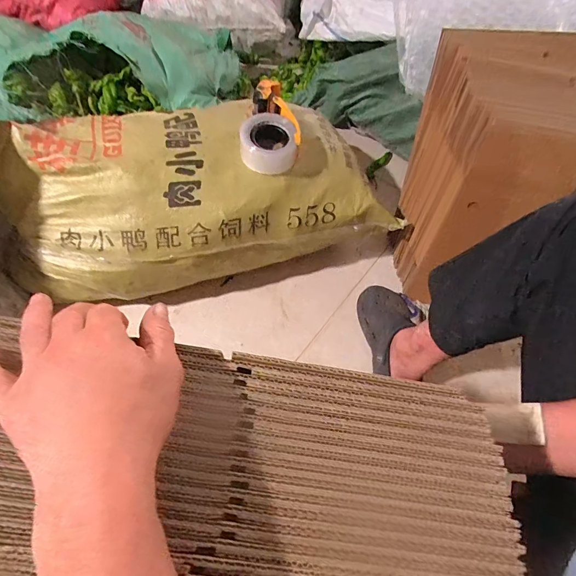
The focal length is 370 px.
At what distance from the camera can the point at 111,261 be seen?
0.69 meters

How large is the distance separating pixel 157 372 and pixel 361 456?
5.75 inches

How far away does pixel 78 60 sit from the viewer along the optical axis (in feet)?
3.06

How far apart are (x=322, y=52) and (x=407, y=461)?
1215mm

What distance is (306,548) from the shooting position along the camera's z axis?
222mm

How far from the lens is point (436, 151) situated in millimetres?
762

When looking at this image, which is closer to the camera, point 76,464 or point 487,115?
point 76,464

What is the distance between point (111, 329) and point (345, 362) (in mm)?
666

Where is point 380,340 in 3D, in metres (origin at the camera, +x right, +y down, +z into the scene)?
(0.190, 0.109, 0.760)

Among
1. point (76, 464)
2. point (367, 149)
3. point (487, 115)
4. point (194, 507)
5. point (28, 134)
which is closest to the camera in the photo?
point (76, 464)

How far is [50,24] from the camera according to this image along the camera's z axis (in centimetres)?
99.4

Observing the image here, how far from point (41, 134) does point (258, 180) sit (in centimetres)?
38.9

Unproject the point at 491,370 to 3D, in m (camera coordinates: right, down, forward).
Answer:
(0.455, 0.184, 0.825)

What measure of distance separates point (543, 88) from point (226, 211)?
23.09 inches

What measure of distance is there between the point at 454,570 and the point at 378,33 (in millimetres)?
1172

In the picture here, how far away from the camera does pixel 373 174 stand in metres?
1.07

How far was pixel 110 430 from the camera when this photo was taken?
191mm

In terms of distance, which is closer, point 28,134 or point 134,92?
point 28,134

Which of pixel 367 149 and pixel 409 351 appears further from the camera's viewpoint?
pixel 367 149

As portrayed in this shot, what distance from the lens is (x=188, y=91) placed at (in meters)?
0.90

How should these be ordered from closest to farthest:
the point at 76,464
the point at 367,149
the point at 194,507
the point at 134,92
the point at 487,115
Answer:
1. the point at 76,464
2. the point at 194,507
3. the point at 487,115
4. the point at 134,92
5. the point at 367,149

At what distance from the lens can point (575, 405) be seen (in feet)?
1.16

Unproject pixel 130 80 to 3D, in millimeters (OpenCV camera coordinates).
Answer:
(-387, -507, 905)
